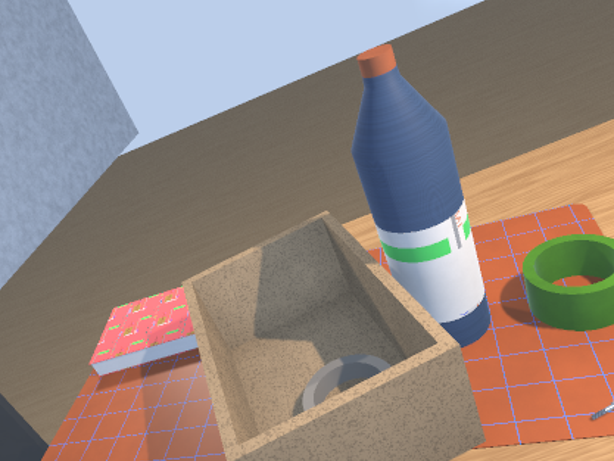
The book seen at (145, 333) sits 77 cm from the camera.
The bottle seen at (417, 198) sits 50 cm from the camera.
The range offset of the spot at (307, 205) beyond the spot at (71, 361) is 49 cm.
